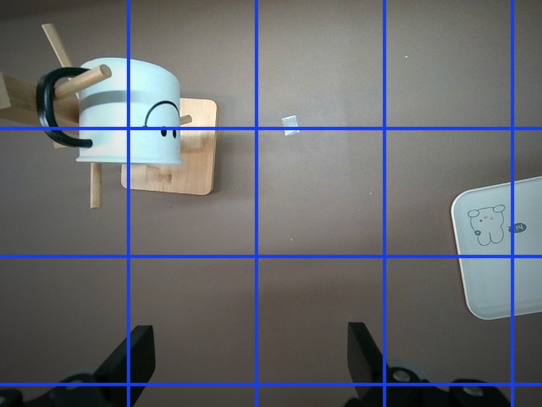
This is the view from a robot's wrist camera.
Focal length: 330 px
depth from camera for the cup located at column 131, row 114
~24.9 centimeters
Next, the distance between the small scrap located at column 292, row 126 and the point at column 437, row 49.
~26.4 centimeters
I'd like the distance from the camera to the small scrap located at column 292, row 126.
~54.8 centimeters
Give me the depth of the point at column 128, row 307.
~58.8 centimeters
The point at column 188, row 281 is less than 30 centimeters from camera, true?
no
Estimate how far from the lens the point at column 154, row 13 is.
~55.3 centimeters
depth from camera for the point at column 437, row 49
~52.4 centimeters
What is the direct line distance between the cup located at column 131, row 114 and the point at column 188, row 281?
~38.7 centimeters
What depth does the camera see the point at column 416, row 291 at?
~55.0 centimeters
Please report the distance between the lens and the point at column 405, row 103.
~53.2 centimeters
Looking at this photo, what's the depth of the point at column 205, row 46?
~55.0 centimeters
